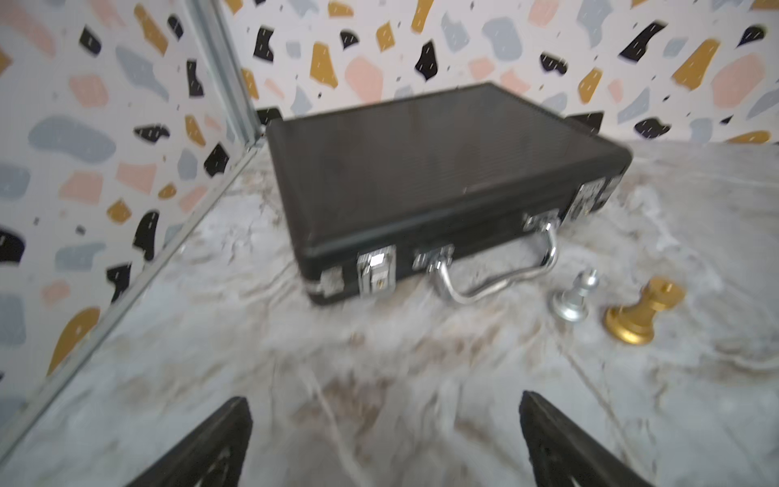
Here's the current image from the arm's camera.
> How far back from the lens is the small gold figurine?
0.180 m.
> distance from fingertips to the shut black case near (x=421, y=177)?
0.160 m.
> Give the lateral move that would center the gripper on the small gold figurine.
0.170 m to the right.
